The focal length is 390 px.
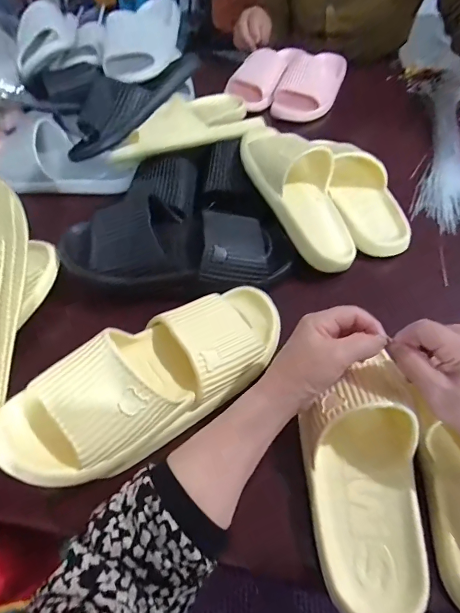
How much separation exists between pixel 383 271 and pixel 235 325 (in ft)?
0.82

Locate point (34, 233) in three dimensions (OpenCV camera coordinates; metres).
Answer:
(-0.345, -0.129, 0.694)

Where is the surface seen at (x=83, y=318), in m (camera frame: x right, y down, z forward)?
(-0.215, 0.018, 0.579)

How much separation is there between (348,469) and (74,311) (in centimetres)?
42.4

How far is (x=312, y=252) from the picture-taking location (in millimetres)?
498

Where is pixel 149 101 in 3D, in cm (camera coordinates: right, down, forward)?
(-12.8, -32.8, 62.9)

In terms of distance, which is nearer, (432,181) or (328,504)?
(328,504)

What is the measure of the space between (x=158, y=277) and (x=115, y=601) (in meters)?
0.32

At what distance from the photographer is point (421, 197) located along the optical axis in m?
0.62

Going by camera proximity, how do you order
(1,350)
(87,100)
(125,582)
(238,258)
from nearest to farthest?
(125,582) → (1,350) → (238,258) → (87,100)

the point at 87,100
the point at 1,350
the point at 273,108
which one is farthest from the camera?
the point at 273,108

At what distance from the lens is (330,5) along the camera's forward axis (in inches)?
37.28

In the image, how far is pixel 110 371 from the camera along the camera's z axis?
13.37 inches

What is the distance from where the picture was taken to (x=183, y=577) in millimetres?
293

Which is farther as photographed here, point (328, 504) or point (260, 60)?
point (260, 60)

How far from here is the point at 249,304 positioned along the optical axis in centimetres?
45.9

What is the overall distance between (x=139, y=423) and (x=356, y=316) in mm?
216

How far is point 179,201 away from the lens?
0.57m

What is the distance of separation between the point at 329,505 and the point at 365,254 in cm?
33.2

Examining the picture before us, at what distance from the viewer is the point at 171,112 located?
22.56 inches

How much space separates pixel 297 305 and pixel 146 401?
0.953 ft

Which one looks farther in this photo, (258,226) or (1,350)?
(258,226)

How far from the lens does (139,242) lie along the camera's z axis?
18.67 inches
